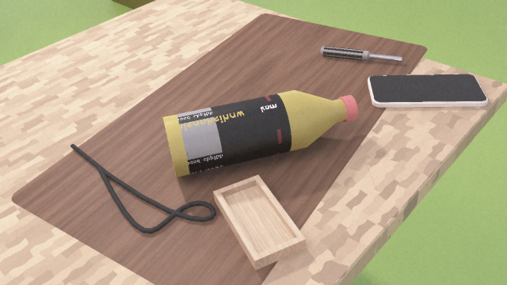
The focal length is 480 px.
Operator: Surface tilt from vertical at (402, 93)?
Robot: 90°
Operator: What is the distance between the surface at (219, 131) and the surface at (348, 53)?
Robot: 0.301 meters
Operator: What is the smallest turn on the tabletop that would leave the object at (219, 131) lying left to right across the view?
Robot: 16°
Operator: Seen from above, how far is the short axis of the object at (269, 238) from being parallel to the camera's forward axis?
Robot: 64°
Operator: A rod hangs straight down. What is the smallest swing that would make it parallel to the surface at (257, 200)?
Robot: 90°
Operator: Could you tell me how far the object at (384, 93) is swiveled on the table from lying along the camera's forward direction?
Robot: 84°
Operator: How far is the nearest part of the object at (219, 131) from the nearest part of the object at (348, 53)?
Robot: 0.158 meters
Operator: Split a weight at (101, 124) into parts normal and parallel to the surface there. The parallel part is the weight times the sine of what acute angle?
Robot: 1°
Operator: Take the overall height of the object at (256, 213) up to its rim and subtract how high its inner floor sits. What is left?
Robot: 0.008 meters
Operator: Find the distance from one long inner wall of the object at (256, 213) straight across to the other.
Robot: 0.041 meters
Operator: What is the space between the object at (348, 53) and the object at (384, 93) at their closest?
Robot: 0.039 meters
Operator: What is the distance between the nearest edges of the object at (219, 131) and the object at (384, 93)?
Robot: 0.058 meters
